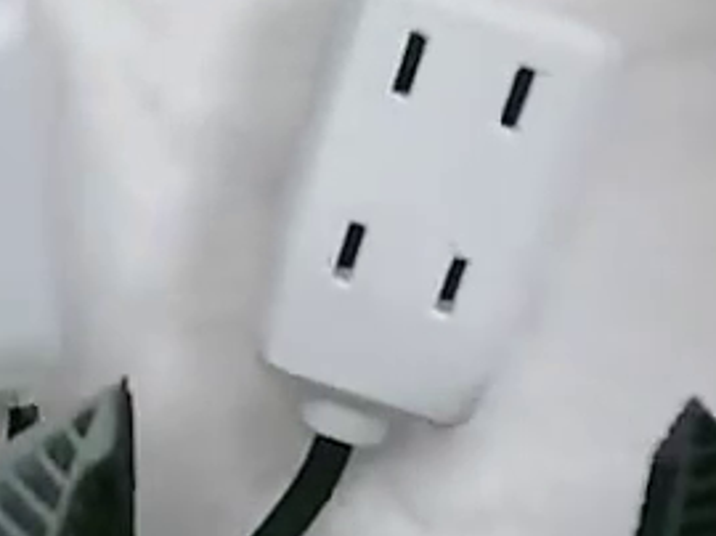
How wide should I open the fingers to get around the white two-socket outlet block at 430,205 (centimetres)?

It's about 2.8 centimetres across.

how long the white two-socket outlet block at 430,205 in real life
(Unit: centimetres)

It measures roughly 4.9 centimetres.

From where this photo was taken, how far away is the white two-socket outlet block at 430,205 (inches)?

I'd estimate 5.3 inches.

